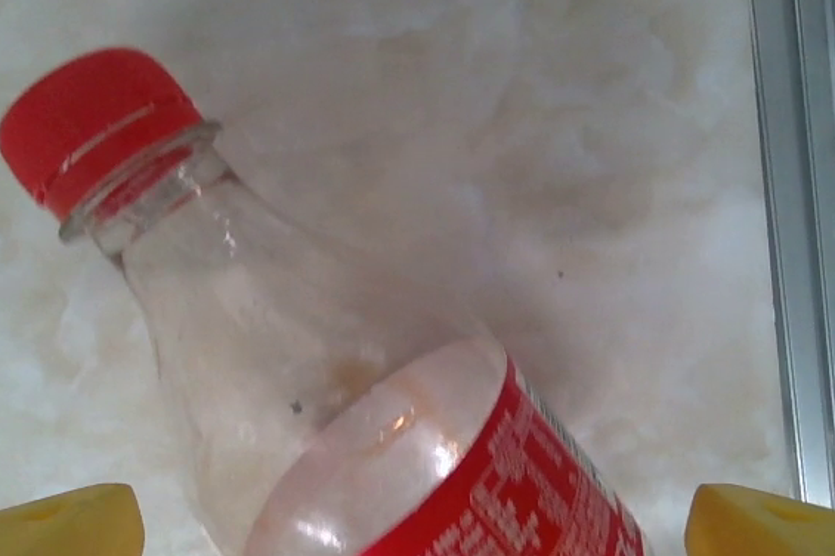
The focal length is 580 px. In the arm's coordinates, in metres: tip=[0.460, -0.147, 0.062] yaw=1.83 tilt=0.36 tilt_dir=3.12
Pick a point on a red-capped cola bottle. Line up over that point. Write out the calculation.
Red-capped cola bottle: pixel (383, 420)
Going straight down, the gripper lands at: (416, 512)
Offset right in the picture ≈ -0.005 m
Offset up in the picture ≈ 0.016 m
Picture right, in the arm's axes = (cos(yaw), sin(yaw)) = (cos(1.83), sin(1.83)) = (-0.256, 0.967)
Picture up, in the arm's axes = (-sin(yaw), cos(yaw)) = (-0.967, -0.256)
Move = offset right × picture right + offset up × picture up = -0.005 × (-0.256, 0.967) + 0.016 × (-0.967, -0.256) = (-0.014, -0.009) m
Target = tip + move = (0.460, -0.147) + (-0.014, -0.009) = (0.446, -0.156) m
Distance to move = √((-0.014)² + (-0.009)²) = 0.017 m
Lined up before the move (within 0.02 m)? 0.017 < 0.02, so yes
